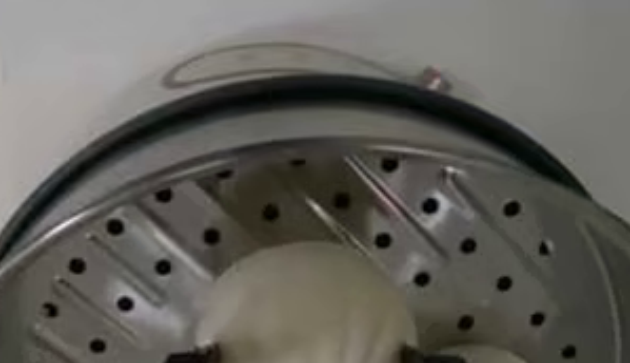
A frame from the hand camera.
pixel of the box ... Not in view.
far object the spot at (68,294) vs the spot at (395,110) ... The spot at (68,294).
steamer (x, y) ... (93,315)
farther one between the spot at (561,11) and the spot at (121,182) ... The spot at (561,11).
